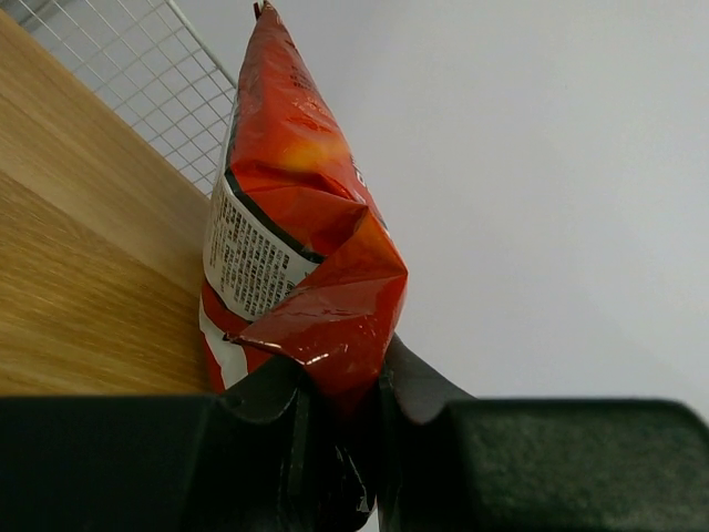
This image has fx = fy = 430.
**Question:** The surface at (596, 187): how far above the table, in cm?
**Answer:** 28.8

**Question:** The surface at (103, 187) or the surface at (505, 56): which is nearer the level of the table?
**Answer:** surface at (103, 187)

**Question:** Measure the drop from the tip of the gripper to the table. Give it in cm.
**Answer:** 9.9

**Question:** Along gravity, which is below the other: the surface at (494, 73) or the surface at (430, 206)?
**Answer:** surface at (430, 206)

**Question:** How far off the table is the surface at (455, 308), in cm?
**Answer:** 11.6

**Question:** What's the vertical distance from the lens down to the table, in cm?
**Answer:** 14.2

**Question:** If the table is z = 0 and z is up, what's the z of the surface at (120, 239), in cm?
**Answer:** 0.0

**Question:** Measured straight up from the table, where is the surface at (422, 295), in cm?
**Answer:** 9.1

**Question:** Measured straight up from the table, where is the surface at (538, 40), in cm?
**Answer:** 29.2

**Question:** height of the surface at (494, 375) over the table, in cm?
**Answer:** 12.3

